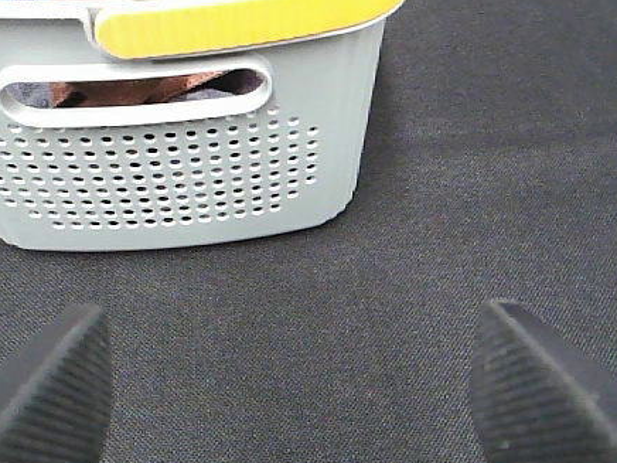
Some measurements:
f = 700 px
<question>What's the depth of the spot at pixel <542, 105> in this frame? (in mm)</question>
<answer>About 496 millimetres.</answer>
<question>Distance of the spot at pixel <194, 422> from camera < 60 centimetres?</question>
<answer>Yes.</answer>
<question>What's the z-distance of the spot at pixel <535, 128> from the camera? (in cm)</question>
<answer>About 48.3 centimetres.</answer>
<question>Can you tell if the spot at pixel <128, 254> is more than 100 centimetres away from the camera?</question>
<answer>No.</answer>
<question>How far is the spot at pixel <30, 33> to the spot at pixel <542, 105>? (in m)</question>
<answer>About 0.356 metres.</answer>
